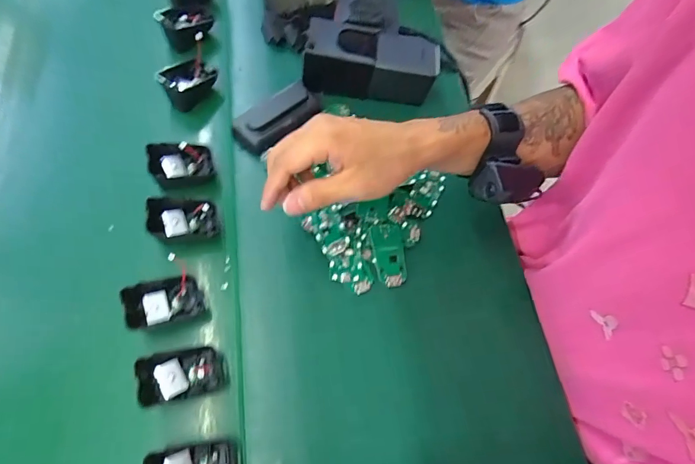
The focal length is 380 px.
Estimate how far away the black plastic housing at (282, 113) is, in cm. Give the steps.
Edges: (240, 146), (312, 93)
Real size ~ 10.4 cm
Size in the image = sqrt((312 - 240)**2 + (146 - 93)**2) = 89 px
Depth = focal length * real size / size in the image = 380 * 10.4 / 89 = 44.4 cm
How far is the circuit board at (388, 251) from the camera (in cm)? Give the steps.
Edges: (383, 221), (393, 287)
Real size ~ 6.9 cm
Size in the image = sqrt((393 - 383)**2 + (287 - 221)**2) = 67 px
Depth = focal length * real size / size in the image = 380 * 6.9 / 67 = 39.1 cm
